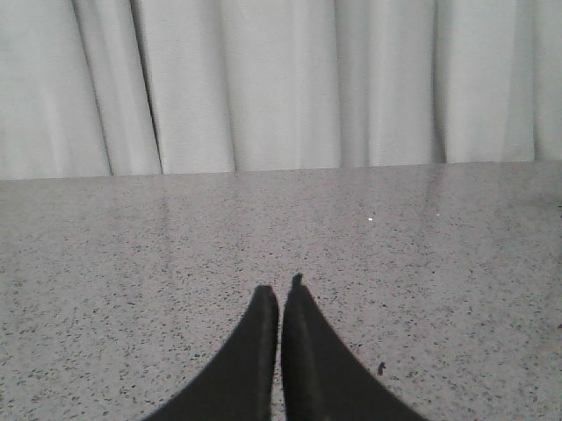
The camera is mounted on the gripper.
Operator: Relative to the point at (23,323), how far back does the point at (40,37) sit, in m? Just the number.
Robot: 0.261
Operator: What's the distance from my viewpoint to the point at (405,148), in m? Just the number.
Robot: 0.643
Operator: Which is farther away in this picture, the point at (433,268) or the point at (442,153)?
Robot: point at (442,153)
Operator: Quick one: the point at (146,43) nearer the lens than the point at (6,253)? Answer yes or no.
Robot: no
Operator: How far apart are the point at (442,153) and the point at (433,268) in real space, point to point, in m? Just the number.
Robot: 0.355
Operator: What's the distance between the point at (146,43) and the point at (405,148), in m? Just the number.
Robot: 0.391
